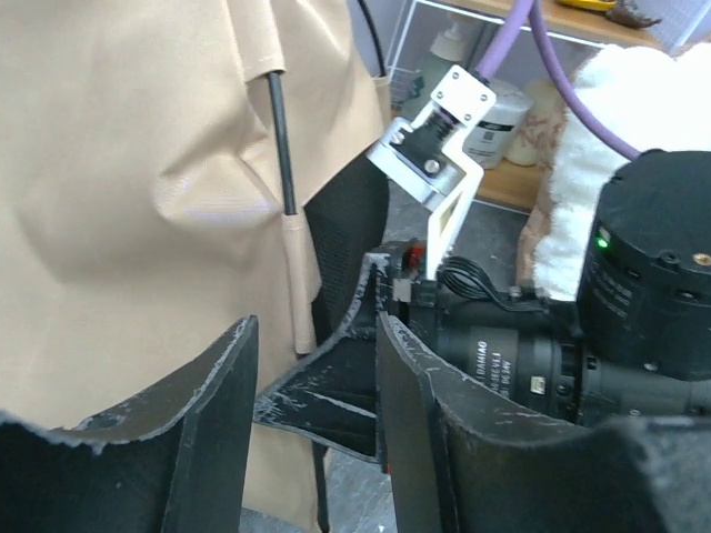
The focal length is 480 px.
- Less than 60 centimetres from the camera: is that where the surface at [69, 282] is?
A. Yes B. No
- A
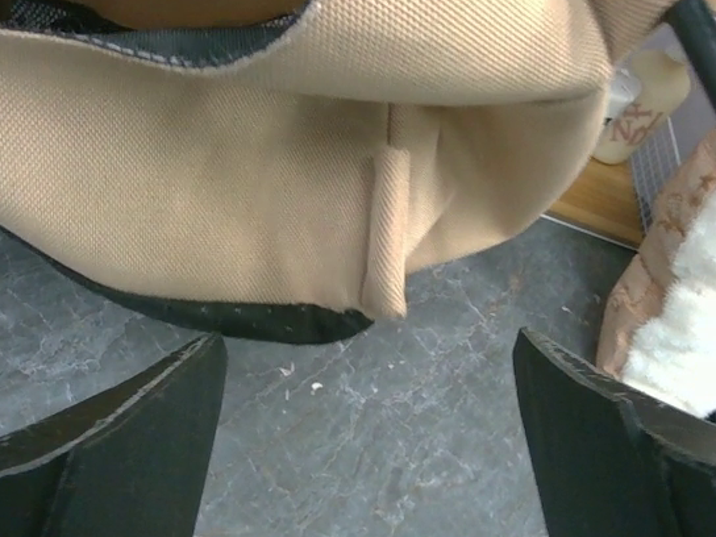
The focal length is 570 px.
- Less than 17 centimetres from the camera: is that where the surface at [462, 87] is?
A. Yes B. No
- A
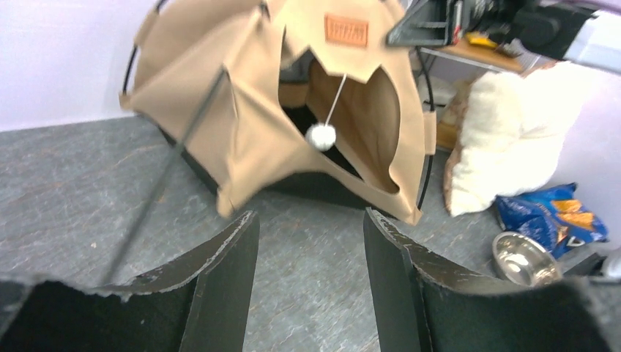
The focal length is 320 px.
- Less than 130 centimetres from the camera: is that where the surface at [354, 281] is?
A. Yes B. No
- A
